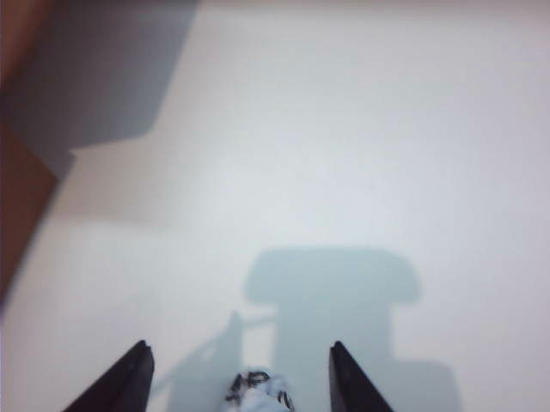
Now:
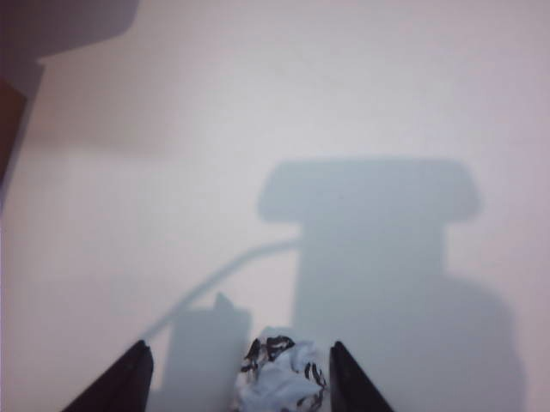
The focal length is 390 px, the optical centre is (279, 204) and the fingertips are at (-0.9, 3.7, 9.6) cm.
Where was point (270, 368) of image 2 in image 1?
[251, 393]
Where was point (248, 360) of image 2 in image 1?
[232, 391]
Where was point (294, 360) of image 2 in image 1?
[269, 389]
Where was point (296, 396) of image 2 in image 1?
out of view
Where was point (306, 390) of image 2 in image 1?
[279, 411]
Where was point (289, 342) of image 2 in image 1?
[265, 376]
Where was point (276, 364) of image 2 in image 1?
[256, 390]
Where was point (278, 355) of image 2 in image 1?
[257, 386]
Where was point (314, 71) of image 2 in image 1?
[293, 172]
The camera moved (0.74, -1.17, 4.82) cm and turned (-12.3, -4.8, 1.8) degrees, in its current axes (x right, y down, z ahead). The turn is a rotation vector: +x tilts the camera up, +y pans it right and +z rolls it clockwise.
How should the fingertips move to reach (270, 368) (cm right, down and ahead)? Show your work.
In image 1: (251, 393)
Lens distortion: small
With the camera's turn undone = (251, 393) rotated by (12.3, 4.8, -1.8) degrees = (289, 298)
Parallax in y = 298 − 368 = -70 px
Pixels from centre = 298 − 204 = 94 px
Depth = (focal length × move down − pixels from centre × move ahead) ÷ parallax = (390 × (-1.17) − 94 × 4.82) ÷ (-70) = (-456.3 − 453.08) ÷ (-70) = -909.38 ÷ (-70) = 13.0 cm
Right of the camera = (x − centre x) × depth ÷ focal length = (270 − 279) × 13.0 ÷ 390 = -0.3 cm
Down from the camera = (y − centre y) × depth ÷ focal length = (368 − 204) × 13.0 ÷ 390 = 5.5 cm
From the fingertips = (right, down, depth) − fingertips = (-0.3, 5.5, 13.0) − (-0.9, 3.7, 9.6) = (0.6, 1.8, 3.4) cm
Is that point where the fingertips would close? no
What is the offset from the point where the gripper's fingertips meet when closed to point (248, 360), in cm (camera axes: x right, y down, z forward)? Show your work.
In image 1: (232, 391)
Lens distortion: small
With the camera's turn undone = (232, 391) rotated by (12.3, 4.8, -1.8) degrees = (271, 296)
Parallax in y = 296 − 360 = -64 px
Pixels from centre = 296 − 204 = 92 px
Depth = (focal length × move down − pixels from centre × move ahead) ÷ parallax = (390 × (-1.17) − 92 × 4.82) ÷ (-64) = (-456.3 − 443.44) ÷ (-64) = -899.74 ÷ (-64) = 14.1 cm
Right of the camera = (x − centre x) × depth ÷ focal length = (248 − 279) × 14.1 ÷ 390 = -1.1 cm
Down from the camera = (y − centre y) × depth ÷ focal length = (360 − 204) × 14.1 ÷ 390 = 5.6 cm
From the fingertips = (right, down, depth) − fingertips = (-1.1, 5.6, 14.1) − (-0.9, 3.7, 9.6) = (-0.2, 1.9, 4.5) cm
Is that point where the fingertips would close? no
